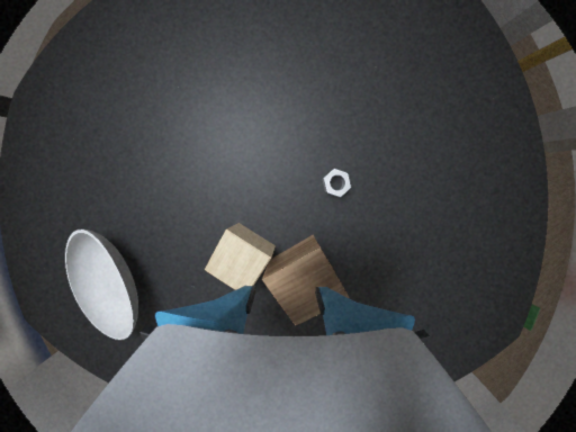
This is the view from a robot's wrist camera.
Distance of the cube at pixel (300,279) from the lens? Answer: 5.0 inches
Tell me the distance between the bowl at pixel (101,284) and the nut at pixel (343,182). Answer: 12.0 inches
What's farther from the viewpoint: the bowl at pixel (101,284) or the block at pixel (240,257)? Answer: the bowl
